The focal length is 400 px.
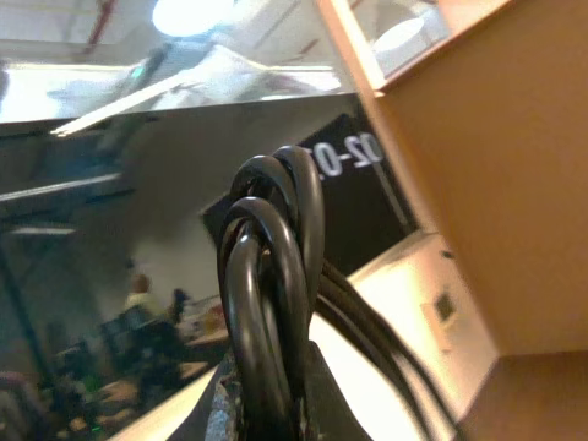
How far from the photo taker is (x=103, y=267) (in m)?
0.565

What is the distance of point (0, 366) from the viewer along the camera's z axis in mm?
455

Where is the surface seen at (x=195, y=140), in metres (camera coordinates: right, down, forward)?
(-0.186, -0.150, 0.742)

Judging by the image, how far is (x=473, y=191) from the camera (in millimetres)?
1024

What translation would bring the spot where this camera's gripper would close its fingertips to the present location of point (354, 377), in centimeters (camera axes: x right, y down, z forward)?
(11.2, 24.8, 61.8)

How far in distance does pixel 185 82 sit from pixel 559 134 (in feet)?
2.607

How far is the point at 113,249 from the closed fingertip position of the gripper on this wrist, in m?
0.555

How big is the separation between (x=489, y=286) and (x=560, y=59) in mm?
562

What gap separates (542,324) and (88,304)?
102.8 centimetres

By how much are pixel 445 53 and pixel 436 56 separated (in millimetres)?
22

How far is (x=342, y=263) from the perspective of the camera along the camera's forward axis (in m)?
0.875

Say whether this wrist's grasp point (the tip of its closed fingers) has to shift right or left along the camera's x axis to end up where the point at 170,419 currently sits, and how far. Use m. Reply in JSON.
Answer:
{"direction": "left", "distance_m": 0.159}

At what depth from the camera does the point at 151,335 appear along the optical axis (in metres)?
0.573

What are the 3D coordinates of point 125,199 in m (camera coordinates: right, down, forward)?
(-0.267, -0.034, 0.620)

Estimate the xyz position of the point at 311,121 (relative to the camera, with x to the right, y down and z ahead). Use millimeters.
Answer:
(42, -242, 979)

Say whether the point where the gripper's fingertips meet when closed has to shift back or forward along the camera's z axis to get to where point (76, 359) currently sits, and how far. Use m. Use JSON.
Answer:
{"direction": "forward", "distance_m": 0.408}

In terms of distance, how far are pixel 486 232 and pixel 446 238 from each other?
0.361 ft

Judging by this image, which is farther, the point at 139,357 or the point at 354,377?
the point at 354,377

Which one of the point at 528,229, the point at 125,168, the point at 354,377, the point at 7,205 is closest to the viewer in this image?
the point at 7,205

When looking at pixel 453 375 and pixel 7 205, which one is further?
pixel 453 375

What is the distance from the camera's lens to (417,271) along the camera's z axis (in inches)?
38.15

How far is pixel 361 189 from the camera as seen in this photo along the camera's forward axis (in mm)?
1020

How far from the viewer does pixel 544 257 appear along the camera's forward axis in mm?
962

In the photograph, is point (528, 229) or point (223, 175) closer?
point (223, 175)

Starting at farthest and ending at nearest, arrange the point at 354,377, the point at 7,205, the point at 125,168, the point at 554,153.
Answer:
1. the point at 554,153
2. the point at 354,377
3. the point at 125,168
4. the point at 7,205

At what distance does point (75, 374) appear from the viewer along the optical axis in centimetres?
49.7

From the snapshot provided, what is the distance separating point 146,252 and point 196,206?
0.127m
